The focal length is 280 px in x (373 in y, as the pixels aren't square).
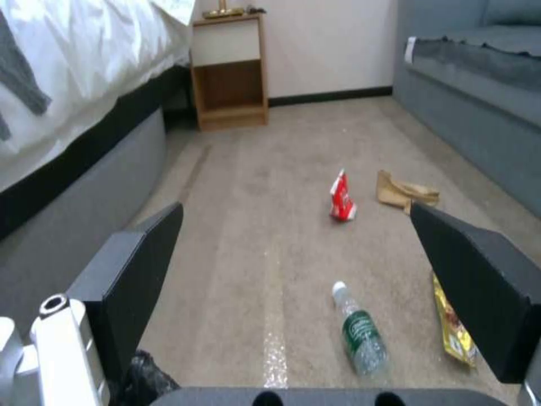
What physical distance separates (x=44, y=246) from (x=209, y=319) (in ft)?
1.357

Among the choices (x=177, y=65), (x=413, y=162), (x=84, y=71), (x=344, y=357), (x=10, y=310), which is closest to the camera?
(x=344, y=357)

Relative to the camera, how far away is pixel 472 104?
955 millimetres

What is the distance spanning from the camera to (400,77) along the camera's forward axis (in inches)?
62.42

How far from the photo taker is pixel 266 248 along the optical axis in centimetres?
76.2

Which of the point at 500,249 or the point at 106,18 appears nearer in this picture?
the point at 500,249

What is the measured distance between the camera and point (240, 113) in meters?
1.579

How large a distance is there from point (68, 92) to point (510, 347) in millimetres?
765

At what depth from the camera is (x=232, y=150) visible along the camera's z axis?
4.386 feet

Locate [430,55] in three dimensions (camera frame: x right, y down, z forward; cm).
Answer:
(69.5, -49.1, 120.1)

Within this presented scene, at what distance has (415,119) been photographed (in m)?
1.434

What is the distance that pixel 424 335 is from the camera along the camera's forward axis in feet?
1.710

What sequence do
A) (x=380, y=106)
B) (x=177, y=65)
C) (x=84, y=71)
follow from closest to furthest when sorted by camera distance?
(x=84, y=71), (x=177, y=65), (x=380, y=106)

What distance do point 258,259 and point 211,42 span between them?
105.1 centimetres

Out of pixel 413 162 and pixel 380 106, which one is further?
pixel 380 106

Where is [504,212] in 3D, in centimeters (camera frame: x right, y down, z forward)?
(66.9, 1.6, 78.7)

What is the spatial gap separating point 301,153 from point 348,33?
0.853m

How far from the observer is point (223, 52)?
1.440 metres

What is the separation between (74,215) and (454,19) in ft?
6.139

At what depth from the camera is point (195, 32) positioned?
1.408 m

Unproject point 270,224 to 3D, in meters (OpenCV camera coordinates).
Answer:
(-0.007, 0.044, 0.850)

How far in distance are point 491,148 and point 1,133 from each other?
123.5 centimetres
